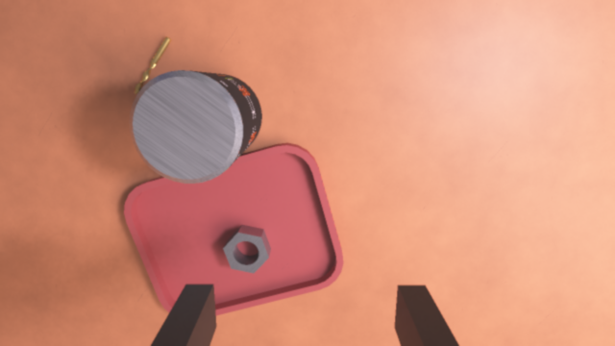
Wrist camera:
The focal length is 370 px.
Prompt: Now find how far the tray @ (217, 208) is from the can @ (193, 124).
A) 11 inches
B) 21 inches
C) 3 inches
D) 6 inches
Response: D) 6 inches

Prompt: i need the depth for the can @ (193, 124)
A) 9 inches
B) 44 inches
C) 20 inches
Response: A) 9 inches

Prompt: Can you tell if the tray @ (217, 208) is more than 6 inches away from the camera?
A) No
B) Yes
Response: B) Yes

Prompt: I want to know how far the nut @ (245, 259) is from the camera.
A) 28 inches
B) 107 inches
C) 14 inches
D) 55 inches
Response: C) 14 inches

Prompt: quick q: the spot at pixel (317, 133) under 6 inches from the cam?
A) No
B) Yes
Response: A) No

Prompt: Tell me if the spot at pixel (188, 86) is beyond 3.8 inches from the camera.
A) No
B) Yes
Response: B) Yes

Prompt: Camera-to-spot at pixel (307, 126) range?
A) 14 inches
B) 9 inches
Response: A) 14 inches

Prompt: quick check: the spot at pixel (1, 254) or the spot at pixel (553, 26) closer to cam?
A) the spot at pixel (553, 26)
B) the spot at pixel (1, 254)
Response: A) the spot at pixel (553, 26)

